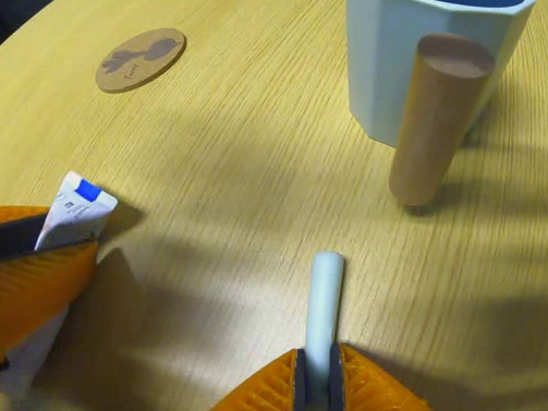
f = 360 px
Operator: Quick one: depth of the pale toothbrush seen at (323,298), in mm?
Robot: 140
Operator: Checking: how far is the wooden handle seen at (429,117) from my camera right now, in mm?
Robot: 91
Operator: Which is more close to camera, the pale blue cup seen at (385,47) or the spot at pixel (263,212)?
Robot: pale blue cup seen at (385,47)
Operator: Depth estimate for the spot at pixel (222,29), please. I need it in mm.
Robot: 251
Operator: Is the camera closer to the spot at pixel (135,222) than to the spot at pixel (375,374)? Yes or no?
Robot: no
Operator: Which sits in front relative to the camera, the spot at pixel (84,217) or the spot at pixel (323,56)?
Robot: spot at pixel (84,217)
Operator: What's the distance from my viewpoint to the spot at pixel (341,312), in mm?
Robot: 143
